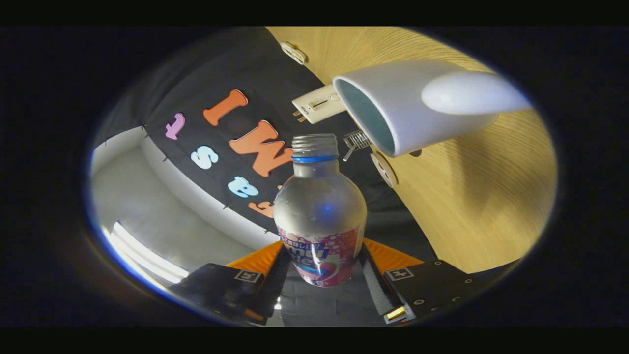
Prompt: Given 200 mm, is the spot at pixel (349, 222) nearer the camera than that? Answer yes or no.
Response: yes

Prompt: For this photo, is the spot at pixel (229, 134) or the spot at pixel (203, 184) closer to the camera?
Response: the spot at pixel (229, 134)

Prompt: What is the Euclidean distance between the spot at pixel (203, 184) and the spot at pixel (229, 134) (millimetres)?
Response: 574 mm

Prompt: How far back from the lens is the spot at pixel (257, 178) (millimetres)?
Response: 1023 mm

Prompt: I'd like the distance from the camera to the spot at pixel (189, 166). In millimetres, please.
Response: 939 mm

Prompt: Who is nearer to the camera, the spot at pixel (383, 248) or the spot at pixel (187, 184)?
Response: the spot at pixel (383, 248)

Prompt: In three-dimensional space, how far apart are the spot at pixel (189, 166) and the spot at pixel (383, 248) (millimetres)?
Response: 1337 mm

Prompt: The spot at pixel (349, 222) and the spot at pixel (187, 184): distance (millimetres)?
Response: 1735 mm

